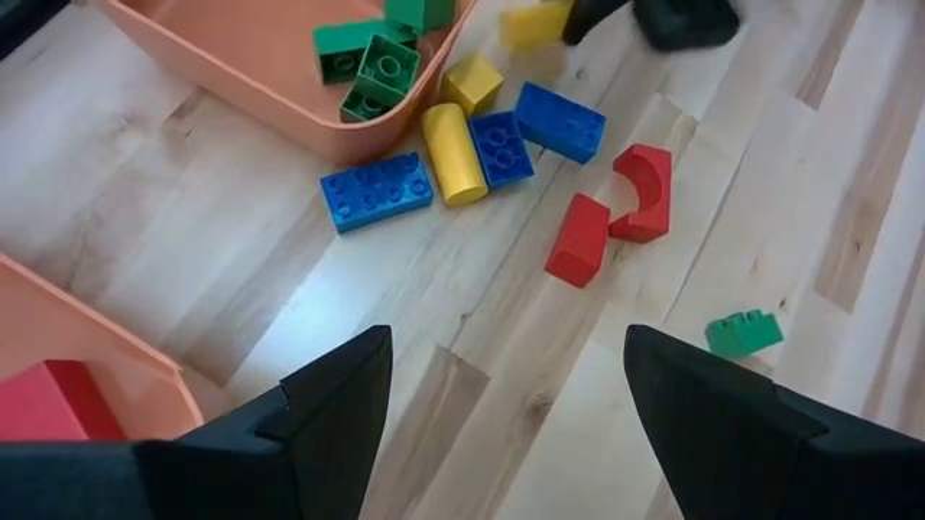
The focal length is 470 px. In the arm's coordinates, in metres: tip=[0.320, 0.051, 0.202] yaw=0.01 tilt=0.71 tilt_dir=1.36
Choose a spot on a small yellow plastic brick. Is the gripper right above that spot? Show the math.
Small yellow plastic brick: pixel (473, 80)
Spot straight below the gripper: (427, 397)
Error right in the picture: about 0.019 m
Error up in the picture: about 0.198 m
Picture right, in the arm's axes = (cos(yaw), sin(yaw)) = (cos(0.01), sin(0.01)) = (1.000, 0.010)
Picture up, in the arm's axes = (-sin(yaw), cos(yaw)) = (-0.010, 1.000)
Move = error right * picture right + error up * picture up = 0.019 * (1.000, 0.010) + 0.198 * (-0.010, 1.000) = (0.017, 0.198) m
Target = tip + move = (0.320, 0.051) + (0.017, 0.198) = (0.337, 0.249) m
Distance to move = sqrt(0.017^2 + 0.198^2) = 0.199 m
Lined up (within 0.02 m)? 0.199 >= 0.02, so no
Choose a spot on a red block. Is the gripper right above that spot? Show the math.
Red block: pixel (575, 254)
Spot straight below the gripper: (427, 397)
Error right in the picture: about 0.089 m
Error up in the picture: about 0.087 m
Picture right, in the arm's axes = (cos(yaw), sin(yaw)) = (cos(0.01), sin(0.01)) = (1.000, 0.010)
Picture up, in the arm's axes = (-sin(yaw), cos(yaw)) = (-0.010, 1.000)
Move = error right * picture right + error up * picture up = 0.089 * (1.000, 0.010) + 0.087 * (-0.010, 1.000) = (0.088, 0.088) m
Target = tip + move = (0.320, 0.051) + (0.088, 0.088) = (0.408, 0.139) m
Distance to move = sqrt(0.088^2 + 0.088^2) = 0.124 m
Lined up (within 0.02 m)? 0.124 >= 0.02, so no
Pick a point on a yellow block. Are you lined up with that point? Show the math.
Yellow block: pixel (457, 168)
Spot straight below the gripper: (427, 397)
Error right in the picture: about 0.010 m
Error up in the picture: about 0.137 m
Picture right, in the arm's axes = (cos(yaw), sin(yaw)) = (cos(0.01), sin(0.01)) = (1.000, 0.010)
Picture up, in the arm's axes = (-sin(yaw), cos(yaw)) = (-0.010, 1.000)
Move = error right * picture right + error up * picture up = 0.010 * (1.000, 0.010) + 0.137 * (-0.010, 1.000) = (0.009, 0.137) m
Target = tip + move = (0.320, 0.051) + (0.009, 0.137) = (0.329, 0.188) m
Distance to move = sqrt(0.009^2 + 0.137^2) = 0.137 m
Lined up (within 0.02 m)? 0.137 >= 0.02, so no
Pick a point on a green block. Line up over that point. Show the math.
Green block: pixel (341, 41)
Spot straight below the gripper: (427, 397)
Error right in the picture: about -0.066 m
Error up in the picture: about 0.212 m
Picture right, in the arm's axes = (cos(yaw), sin(yaw)) = (cos(0.01), sin(0.01)) = (1.000, 0.010)
Picture up, in the arm's axes = (-sin(yaw), cos(yaw)) = (-0.010, 1.000)
Move = error right * picture right + error up * picture up = -0.066 * (1.000, 0.010) + 0.212 * (-0.010, 1.000) = (-0.068, 0.211) m
Target = tip + move = (0.320, 0.051) + (-0.068, 0.211) = (0.252, 0.262) m
Distance to move = sqrt((-0.068)^2 + 0.211^2) = 0.222 m
Lined up to begin with (within 0.02 m)? 0.222 >= 0.02, so no
